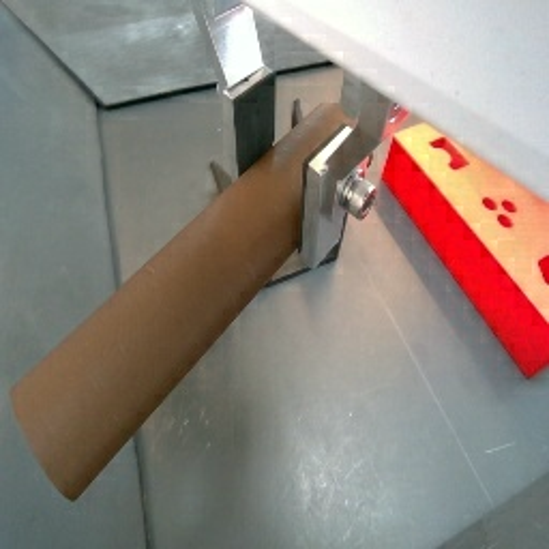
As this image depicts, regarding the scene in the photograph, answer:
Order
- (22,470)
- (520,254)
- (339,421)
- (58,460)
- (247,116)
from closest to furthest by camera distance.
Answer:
(58,460) < (247,116) < (22,470) < (339,421) < (520,254)

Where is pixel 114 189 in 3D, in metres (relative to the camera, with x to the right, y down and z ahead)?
(-0.185, -0.076, 0.401)

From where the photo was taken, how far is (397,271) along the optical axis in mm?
359

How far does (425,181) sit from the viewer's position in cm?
36.1

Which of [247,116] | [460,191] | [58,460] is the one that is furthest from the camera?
[460,191]

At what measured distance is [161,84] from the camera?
485 millimetres

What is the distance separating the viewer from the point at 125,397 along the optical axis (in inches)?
3.89

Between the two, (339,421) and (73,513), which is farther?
(339,421)

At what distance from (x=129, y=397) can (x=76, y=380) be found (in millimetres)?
15

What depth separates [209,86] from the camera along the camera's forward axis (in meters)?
0.507

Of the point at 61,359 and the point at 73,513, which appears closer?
the point at 61,359

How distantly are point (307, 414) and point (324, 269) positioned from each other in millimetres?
122

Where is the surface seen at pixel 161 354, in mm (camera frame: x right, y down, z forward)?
(-33, 19, 104)

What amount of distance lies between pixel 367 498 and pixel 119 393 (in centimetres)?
22.3

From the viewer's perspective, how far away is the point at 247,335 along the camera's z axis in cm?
31.7

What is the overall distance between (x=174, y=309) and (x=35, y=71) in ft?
1.443

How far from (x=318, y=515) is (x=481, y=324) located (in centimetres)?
21.7

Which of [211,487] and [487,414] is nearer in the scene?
[211,487]

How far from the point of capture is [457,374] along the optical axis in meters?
0.305

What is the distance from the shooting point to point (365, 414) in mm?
285

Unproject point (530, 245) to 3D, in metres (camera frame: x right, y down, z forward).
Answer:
(0.250, -0.021, 0.315)

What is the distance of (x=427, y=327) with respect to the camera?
1.076 feet

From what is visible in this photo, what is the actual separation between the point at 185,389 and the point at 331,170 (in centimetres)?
22.8
